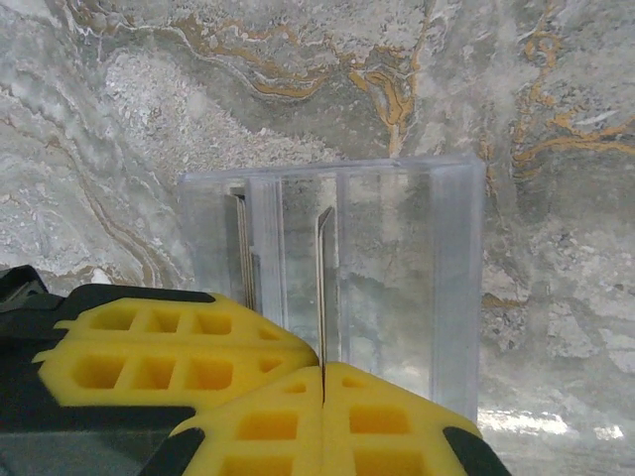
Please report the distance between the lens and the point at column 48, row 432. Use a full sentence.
The distance between the lens and the point at column 48, row 432 is 6.9 cm.

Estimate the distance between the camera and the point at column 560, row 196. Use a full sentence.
The depth of the point at column 560, row 196 is 12.8 cm.

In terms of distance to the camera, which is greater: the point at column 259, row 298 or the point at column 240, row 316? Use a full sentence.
Comparing the point at column 259, row 298 with the point at column 240, row 316, the object at greater depth is the point at column 259, row 298.

